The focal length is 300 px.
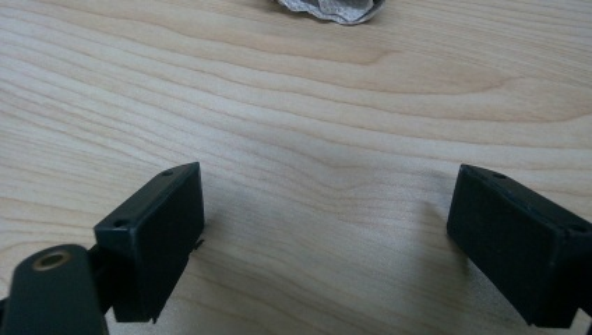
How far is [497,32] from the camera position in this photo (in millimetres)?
144

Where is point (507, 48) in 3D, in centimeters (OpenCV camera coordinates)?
(9.8, -5.5, 13.9)

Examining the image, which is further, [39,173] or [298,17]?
[298,17]

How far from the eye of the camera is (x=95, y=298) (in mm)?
46

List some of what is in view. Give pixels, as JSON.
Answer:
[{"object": "wad", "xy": [328, 10]}]

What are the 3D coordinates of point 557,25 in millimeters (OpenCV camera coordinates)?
(126, -68, 146)

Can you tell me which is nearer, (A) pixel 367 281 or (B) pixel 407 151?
(A) pixel 367 281

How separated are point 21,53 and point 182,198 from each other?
0.438 feet

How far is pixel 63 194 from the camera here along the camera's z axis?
108 mm

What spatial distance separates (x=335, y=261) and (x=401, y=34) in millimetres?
112

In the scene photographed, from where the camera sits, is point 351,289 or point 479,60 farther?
point 479,60

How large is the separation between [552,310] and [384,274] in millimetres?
40

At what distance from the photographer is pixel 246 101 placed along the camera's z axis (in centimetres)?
12.6

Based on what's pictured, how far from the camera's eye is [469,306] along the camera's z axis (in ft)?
0.295

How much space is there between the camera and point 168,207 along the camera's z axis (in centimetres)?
6.9

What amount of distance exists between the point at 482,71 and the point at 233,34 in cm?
11.5

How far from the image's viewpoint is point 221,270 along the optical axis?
95 mm

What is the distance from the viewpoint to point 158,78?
0.435 ft
